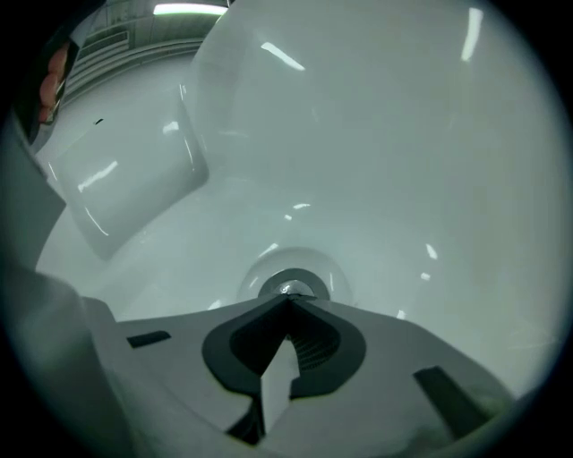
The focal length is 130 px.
range to point (168,189) - 40.2 centimetres
sensor-to-point (183,123) distance - 37.7 centimetres
measured distance point (183,123) to point (185,224) - 40.5 centimetres
point (185,224) camera depth - 42.1 centimetres
distance between point (165,165) and point (168,189) - 9.7 centimetres
point (165,165) depth (from camera) - 38.3 centimetres
point (174,194) distance from lens - 41.1 centimetres
